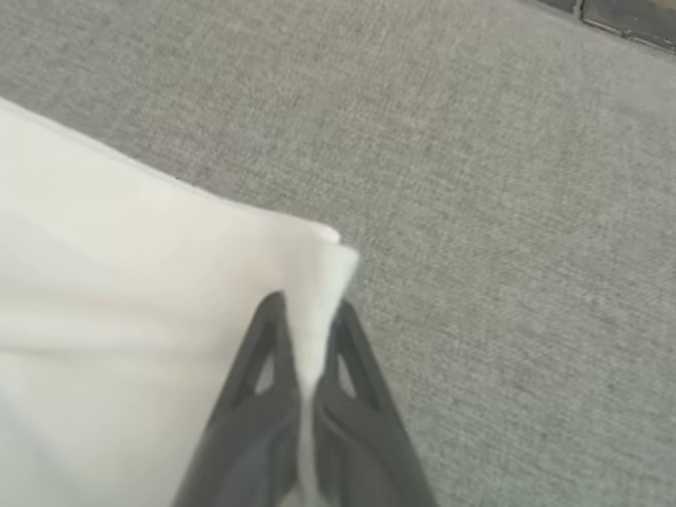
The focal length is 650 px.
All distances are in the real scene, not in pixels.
1. Point column 202, row 368 to point column 574, row 443, how far?
0.069 m
2. Tell me the distance from the viewpoint to point column 151, row 322.
0.113 m
3. Is the gap between the camera and point column 136, row 122 smaller than 0.3 m? (yes/no)
Yes
